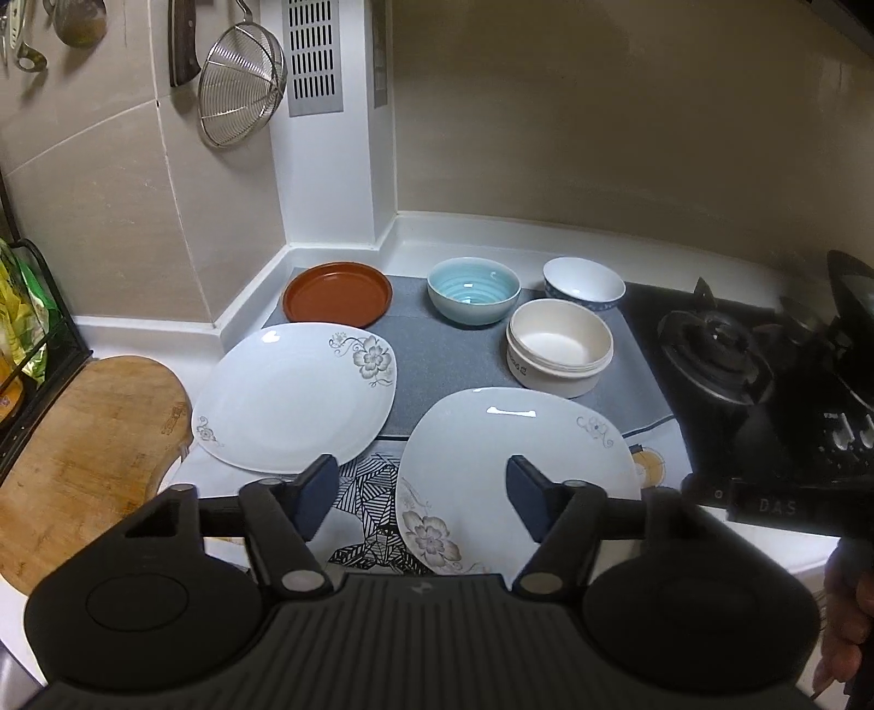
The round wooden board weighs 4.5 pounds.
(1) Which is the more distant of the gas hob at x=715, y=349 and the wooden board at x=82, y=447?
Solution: The gas hob is further away.
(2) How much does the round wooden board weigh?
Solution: 4.5 pounds
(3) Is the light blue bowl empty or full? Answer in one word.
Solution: Empty
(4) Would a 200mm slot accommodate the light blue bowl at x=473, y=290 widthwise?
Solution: Yes
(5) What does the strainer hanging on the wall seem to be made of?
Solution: The strainer seems to be made of metal wire mesh.
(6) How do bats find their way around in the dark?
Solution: Many bats make high-pitched calls and listen for the echoes.
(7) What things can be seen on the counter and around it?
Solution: There are two white flowered plates, a brown plate, several bowls, a wooden board, a grey mat, a black hob and a hanging strainer.
